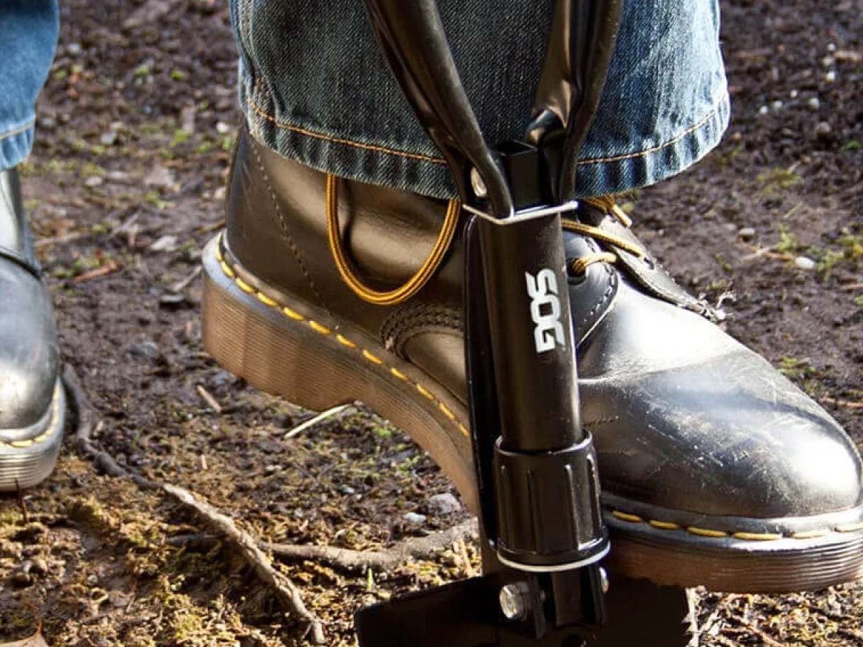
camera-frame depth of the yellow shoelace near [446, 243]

0.854 m

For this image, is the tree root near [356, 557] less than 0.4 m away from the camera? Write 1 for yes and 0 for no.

0

